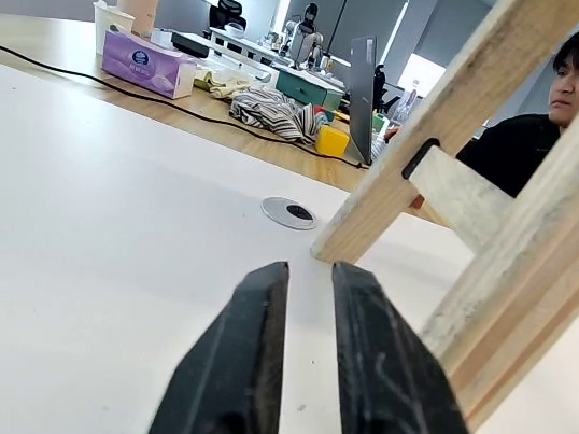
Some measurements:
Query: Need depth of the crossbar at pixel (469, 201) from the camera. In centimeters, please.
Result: 15.7
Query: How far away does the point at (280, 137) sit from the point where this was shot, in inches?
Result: 25.1
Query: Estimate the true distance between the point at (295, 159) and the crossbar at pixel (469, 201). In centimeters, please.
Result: 40.2
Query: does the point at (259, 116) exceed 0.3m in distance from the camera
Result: Yes
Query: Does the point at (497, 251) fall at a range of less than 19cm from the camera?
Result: Yes
